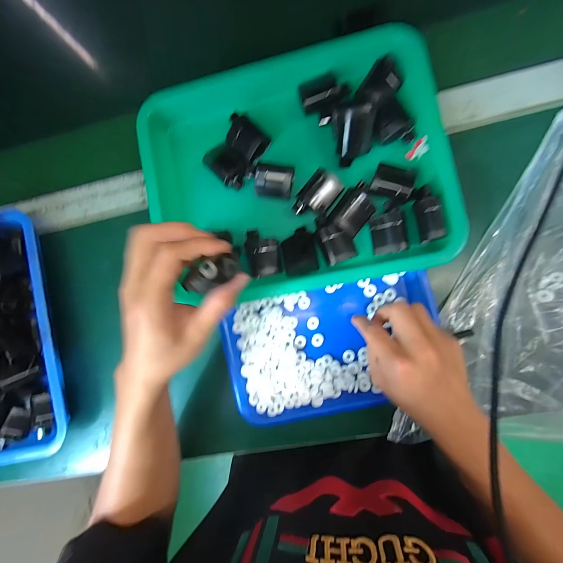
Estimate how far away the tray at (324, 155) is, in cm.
32.5
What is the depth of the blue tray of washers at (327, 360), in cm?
33.2
